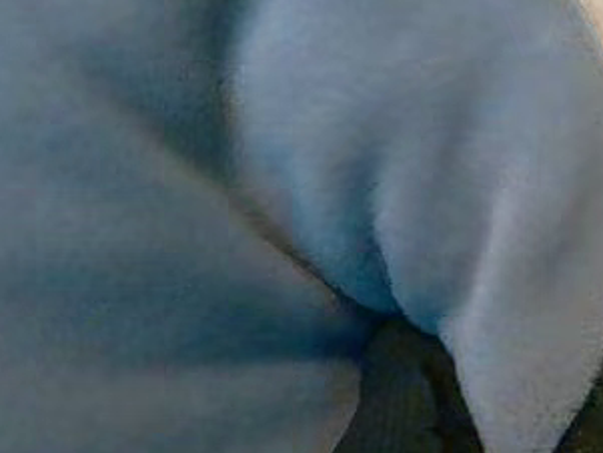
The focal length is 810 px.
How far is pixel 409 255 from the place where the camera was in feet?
0.256

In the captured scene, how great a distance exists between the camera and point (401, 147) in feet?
0.256

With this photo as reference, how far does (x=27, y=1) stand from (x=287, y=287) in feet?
0.122

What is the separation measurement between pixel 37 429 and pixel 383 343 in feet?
0.111

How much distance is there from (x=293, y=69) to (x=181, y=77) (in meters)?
0.011

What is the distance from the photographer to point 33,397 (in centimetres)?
8.0

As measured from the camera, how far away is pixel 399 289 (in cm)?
8.0

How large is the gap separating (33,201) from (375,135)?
33 millimetres

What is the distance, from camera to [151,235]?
84mm

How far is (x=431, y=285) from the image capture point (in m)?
0.077

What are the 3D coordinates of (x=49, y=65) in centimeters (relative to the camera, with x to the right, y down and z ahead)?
(-2.3, -1.5, 8.2)

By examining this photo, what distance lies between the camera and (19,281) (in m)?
0.080

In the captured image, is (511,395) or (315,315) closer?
(511,395)

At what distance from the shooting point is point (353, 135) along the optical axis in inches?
3.13

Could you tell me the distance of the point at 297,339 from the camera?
89mm

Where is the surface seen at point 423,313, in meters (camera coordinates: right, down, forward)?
(0.012, 0.009, 0.078)

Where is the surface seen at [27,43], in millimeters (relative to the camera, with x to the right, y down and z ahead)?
(-25, -17, 82)
